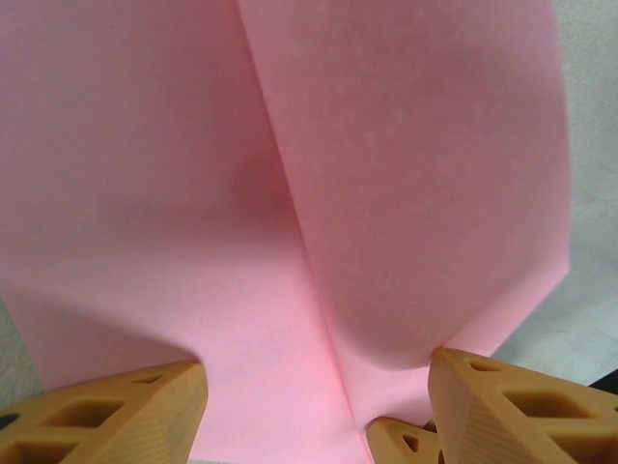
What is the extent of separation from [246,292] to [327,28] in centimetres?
5.2

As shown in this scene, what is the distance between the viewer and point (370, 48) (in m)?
0.066

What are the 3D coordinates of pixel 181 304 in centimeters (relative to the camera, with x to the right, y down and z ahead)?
(-2.4, 1.4, 7.2)

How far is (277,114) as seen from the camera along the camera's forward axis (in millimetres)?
65

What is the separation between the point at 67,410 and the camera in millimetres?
68

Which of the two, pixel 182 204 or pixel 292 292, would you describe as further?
pixel 292 292

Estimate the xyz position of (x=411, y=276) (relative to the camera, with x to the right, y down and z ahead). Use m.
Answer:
(0.028, 0.013, 0.100)

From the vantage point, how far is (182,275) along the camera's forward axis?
0.069m

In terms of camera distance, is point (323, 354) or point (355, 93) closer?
point (355, 93)

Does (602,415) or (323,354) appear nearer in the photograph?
(602,415)

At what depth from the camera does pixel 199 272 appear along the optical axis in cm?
7.1

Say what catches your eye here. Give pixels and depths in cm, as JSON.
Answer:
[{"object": "paper", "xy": [290, 193], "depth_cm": 7.3}]

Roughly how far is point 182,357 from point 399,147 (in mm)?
64

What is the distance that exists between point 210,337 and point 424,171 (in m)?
0.060

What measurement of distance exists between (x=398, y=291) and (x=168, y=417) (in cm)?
6.2

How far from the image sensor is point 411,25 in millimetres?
67

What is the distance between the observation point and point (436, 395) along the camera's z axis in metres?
0.089

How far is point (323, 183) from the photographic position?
7.6 centimetres
